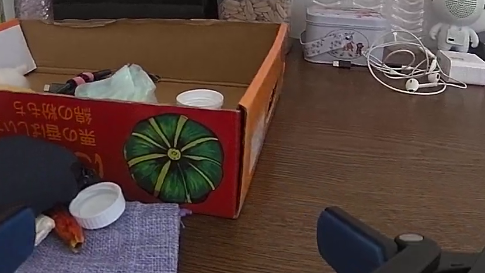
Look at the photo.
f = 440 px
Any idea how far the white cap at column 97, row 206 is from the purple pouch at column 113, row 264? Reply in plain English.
Straight line: 3.6 cm.

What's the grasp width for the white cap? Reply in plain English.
I'd estimate 2.9 cm.

